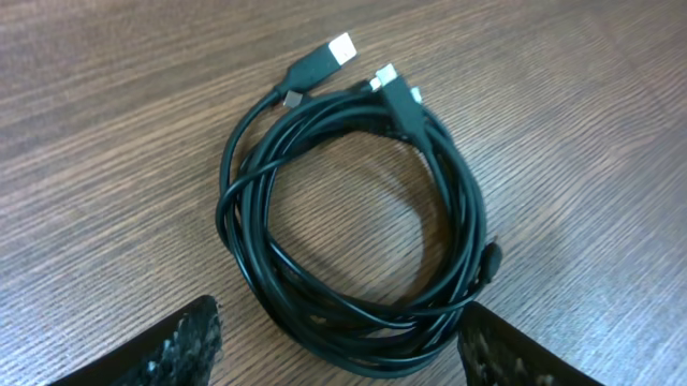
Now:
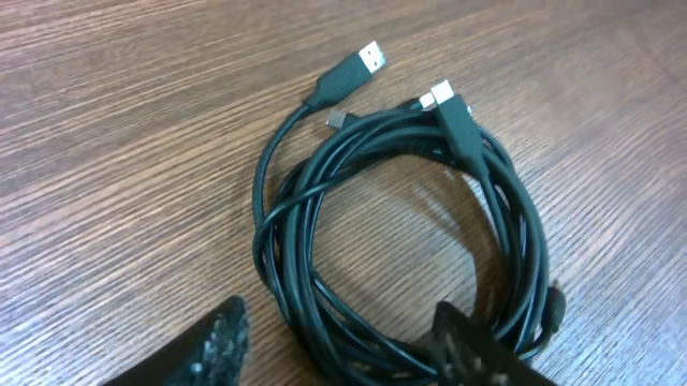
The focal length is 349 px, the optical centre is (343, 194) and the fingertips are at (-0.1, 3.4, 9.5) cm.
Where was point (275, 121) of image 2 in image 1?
[259, 96]
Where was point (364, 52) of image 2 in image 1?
[334, 43]
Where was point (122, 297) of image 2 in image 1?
[123, 246]
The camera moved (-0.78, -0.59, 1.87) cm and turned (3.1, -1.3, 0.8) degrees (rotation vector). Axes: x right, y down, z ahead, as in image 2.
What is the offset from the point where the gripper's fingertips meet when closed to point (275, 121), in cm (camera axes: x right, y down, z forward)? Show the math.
In image 1: (259, 96)
Lens distortion: small
With the camera's turn undone = (259, 96) rotated by (-3.1, 1.3, -0.8) degrees = (267, 118)
Shift in x = 267 - 275 = -8 px, too small to triangulate
Depth by eye ≈ 15.4 cm
Right of the camera = (x - centre x) × depth / focal length = (275 - 343) × 15.4 / 349 = -3.0 cm
Down from the camera = (y - centre y) × depth / focal length = (121 - 194) × 15.4 / 349 = -3.2 cm
Offset = (right, down, depth) - fingertips = (-3.0, -3.2, 15.4) - (-0.1, 3.4, 9.5) = (-2.9, -6.6, 5.9) cm
Between the fingers? no
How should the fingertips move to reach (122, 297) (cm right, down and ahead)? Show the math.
In image 1: (123, 246)
Lens distortion: small
With the camera's turn undone = (123, 246) rotated by (-3.1, 1.3, -0.8) degrees = (133, 268)
Shift in y = 268 - 297 = -29 px
Pixels from centre = 268 - 194 = 74 px
Depth = (focal length × move down - pixels from centre × move ahead) / shift = (349 × (-0.59) - 74 × 1.87) / (-29) = (-205.91 - 138.38) / (-29) = -344.29 / (-29) = 11.9 cm
Right of the camera = (x - centre x) × depth / focal length = (122 - 343) × 11.9 / 349 = -7.5 cm
Down from the camera = (y - centre y) × depth / focal length = (297 - 194) × 11.9 / 349 = 3.5 cm
Offset = (right, down, depth) - fingertips = (-7.5, 3.5, 11.9) - (-0.1, 3.4, 9.5) = (-7.4, 0.1, 2.4) cm
Between the fingers? no
